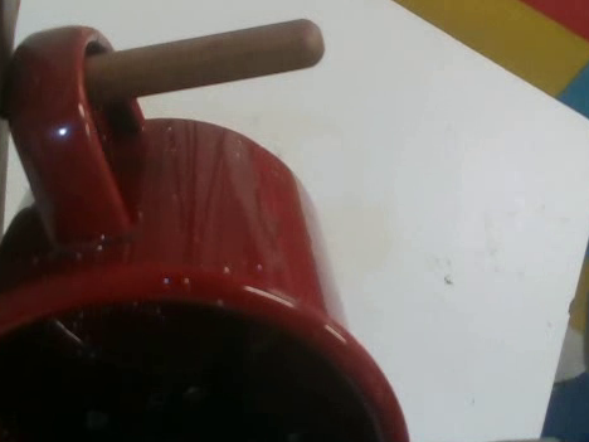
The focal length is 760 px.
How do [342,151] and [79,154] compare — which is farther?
[342,151]

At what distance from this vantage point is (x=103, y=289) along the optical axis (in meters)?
0.128

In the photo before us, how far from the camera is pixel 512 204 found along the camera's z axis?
1.859 ft

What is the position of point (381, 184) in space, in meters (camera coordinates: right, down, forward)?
(0.061, -0.026, 0.533)

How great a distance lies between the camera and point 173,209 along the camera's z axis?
0.492 feet

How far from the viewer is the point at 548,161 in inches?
23.77

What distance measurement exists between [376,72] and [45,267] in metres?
0.487

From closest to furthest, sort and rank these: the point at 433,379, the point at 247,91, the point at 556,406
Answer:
1. the point at 433,379
2. the point at 247,91
3. the point at 556,406

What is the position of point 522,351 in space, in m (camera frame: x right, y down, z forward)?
(0.148, 0.085, 0.502)

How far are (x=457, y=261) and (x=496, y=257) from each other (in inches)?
1.28

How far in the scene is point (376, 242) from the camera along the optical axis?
0.507 meters

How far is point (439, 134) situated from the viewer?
0.578 metres

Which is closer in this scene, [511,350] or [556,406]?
[511,350]

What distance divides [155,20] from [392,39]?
0.194 meters

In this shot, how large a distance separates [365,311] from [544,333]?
0.129 meters

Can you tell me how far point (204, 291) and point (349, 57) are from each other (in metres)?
0.478

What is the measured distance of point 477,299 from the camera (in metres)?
0.511

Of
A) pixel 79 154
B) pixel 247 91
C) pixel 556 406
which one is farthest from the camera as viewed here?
pixel 556 406

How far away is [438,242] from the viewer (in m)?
0.525

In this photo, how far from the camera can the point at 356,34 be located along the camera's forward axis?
23.73 inches

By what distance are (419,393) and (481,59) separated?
30.9 centimetres

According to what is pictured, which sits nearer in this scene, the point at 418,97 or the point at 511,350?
the point at 511,350

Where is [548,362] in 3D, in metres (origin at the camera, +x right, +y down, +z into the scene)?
(0.165, 0.091, 0.505)
